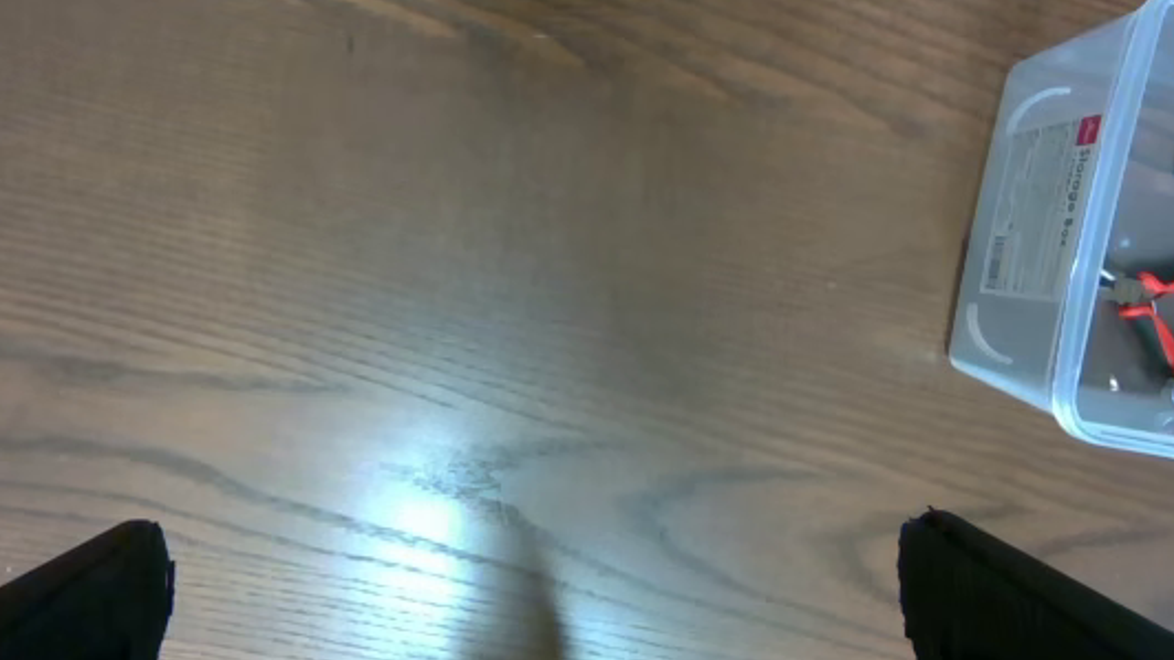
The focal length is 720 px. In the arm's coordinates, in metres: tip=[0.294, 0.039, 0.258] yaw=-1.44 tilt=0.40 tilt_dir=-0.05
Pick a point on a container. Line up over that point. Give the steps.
Container: pixel (1124, 104)
Where the gripper would land: (517, 334)
Gap right in the picture ≈ 0.235 m
Gap up in the picture ≈ 0.102 m
Picture right, in the arm's axes = (cos(yaw), sin(yaw)) = (cos(-1.44), sin(-1.44)) = (0.130, -0.991)
Picture up, in the arm's axes = (-sin(yaw), cos(yaw)) = (0.991, 0.130)
Move = gap right × picture right + gap up × picture up = 0.235 × (0.130, -0.991) + 0.102 × (0.991, 0.130) = (0.132, -0.220) m
New position = tip + move = (0.294, 0.039) + (0.132, -0.220) = (0.426, -0.181) m
Length of the move = √(0.132² + (-0.220)²) = 0.257 m
Lined up to begin with (within 0.02 m)? 0.257 ≥ 0.02, so no
